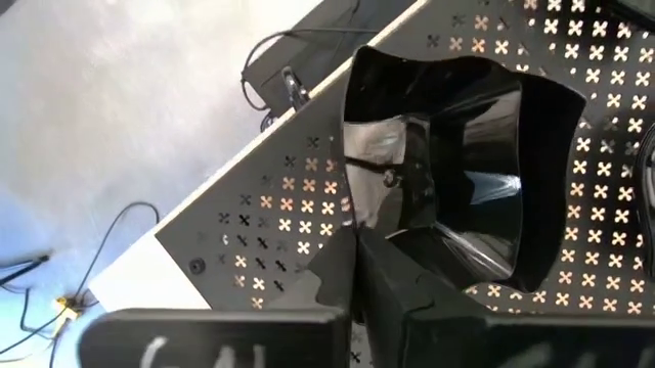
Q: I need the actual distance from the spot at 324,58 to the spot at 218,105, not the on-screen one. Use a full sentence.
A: The straight-line distance between the spot at 324,58 and the spot at 218,105 is 0.66 m.
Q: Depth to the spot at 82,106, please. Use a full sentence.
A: The image puts the spot at 82,106 at a depth of 1.26 m.
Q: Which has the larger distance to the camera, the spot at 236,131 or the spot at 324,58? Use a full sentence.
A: Depth comparison of the spot at 236,131 and the spot at 324,58: the farther is the spot at 236,131.
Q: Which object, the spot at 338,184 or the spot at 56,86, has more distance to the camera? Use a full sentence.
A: Of the spot at 338,184 and the spot at 56,86, the one with the larger depth is the spot at 56,86.
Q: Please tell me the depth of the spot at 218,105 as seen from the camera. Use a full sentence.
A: Looking through the camera, the spot at 218,105 is about 1.20 m away.
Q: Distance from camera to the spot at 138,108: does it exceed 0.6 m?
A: Yes
